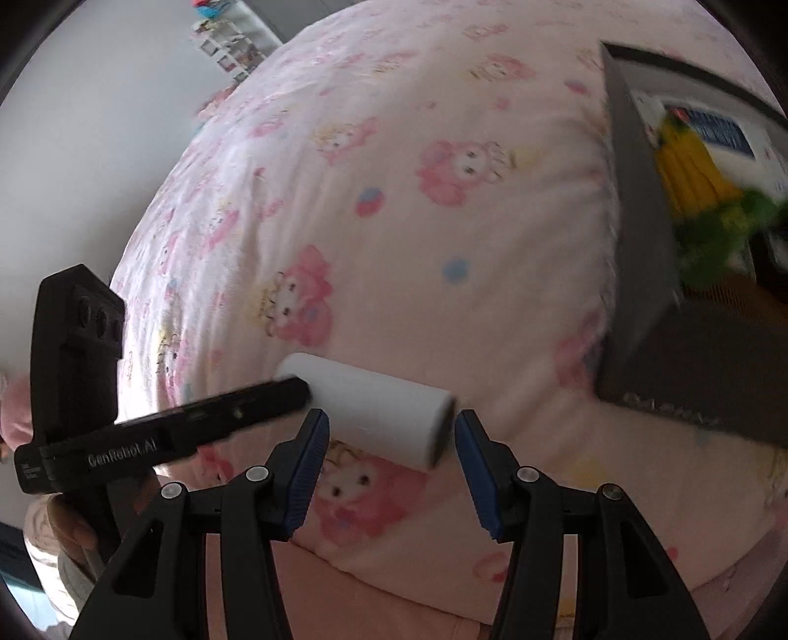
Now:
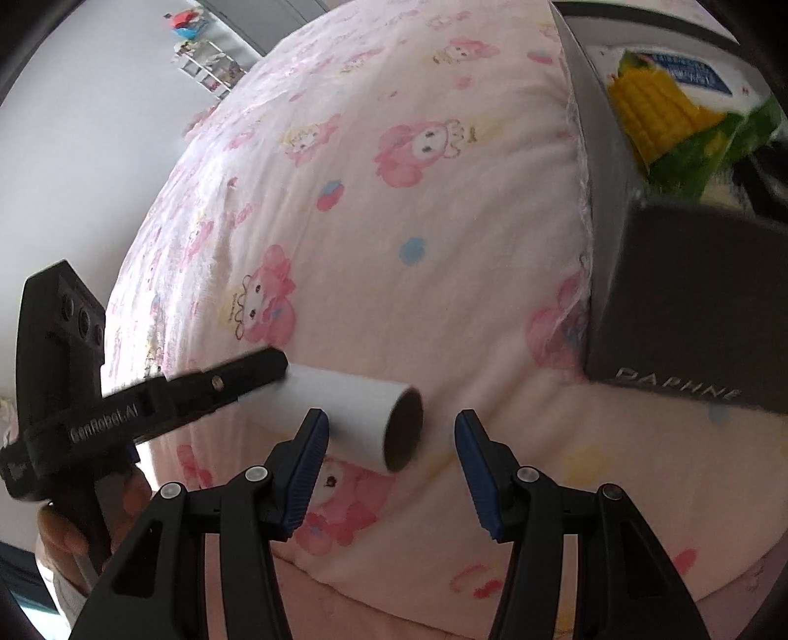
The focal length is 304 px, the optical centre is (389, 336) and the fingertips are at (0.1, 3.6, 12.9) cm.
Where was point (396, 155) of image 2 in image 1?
[438, 171]
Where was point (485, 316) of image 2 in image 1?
[518, 339]
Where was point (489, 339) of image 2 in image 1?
[521, 360]
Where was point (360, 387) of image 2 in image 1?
[397, 391]
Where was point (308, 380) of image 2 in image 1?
[346, 381]
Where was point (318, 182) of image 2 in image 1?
[356, 186]
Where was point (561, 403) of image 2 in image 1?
[576, 418]
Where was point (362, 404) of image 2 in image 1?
[398, 407]
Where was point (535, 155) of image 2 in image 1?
[569, 191]
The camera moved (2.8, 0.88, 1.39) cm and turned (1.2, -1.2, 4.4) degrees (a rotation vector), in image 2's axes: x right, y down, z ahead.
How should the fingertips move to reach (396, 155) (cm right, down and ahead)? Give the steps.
Match in image 1: (438, 171)
Lens distortion: too large to triangulate
Estimated depth ≈ 20.3 cm
Right of the camera ≈ 0.5 cm
Down from the camera ≈ -13.9 cm
From the fingertips = (right, down, depth) - fingertips = (0.5, -13.9, 20.3) - (0.1, 3.6, 12.9) = (0.4, -17.5, 7.4) cm
If I closed now, would that point be between the fingertips? no
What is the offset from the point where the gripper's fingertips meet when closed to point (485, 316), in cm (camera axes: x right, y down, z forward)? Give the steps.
Match in image 1: (518, 339)
Lens distortion: too large to triangulate
Estimated depth ≈ 14.1 cm
Right of the camera ≈ 4.6 cm
Down from the camera ≈ -1.0 cm
From the fingertips = (right, down, depth) - fingertips = (4.6, -1.0, 14.1) - (0.1, 3.6, 12.9) = (4.5, -4.6, 1.2) cm
If I closed now, would that point be between the fingertips? no
